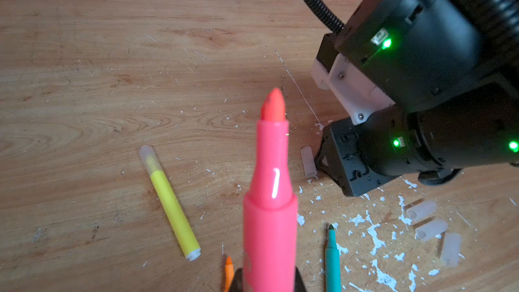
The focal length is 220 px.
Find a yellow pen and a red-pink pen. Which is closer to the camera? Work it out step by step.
Yellow pen: pixel (174, 209), depth ≈ 23.2 cm
Red-pink pen: pixel (271, 202), depth ≈ 5.3 cm
Compare the depths: 5.3 < 23.2
Closer: red-pink pen
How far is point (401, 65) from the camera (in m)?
0.11
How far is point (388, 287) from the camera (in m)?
0.24
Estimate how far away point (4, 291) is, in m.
0.19
